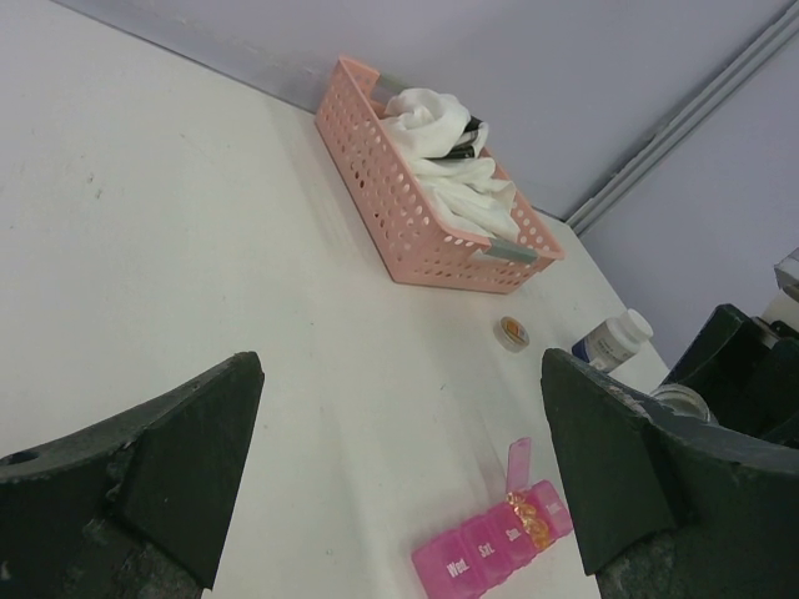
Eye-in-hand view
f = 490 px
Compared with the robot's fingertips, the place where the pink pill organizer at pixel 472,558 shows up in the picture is lower.
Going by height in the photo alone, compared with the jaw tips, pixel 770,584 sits lower.
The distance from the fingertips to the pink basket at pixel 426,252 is 0.30 metres.
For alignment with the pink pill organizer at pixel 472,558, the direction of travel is right.
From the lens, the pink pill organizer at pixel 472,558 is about 0.29 metres away.
